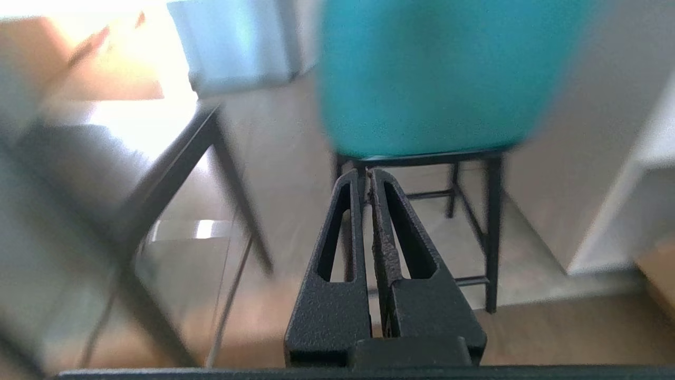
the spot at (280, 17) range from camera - 195 cm.
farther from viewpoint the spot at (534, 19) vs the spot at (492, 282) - The spot at (492, 282).
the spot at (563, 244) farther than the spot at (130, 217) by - 41 cm.
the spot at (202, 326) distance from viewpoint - 96 cm.
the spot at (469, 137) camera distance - 54 cm.
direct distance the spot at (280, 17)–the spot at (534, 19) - 183 cm.
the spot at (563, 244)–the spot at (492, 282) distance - 22 cm.
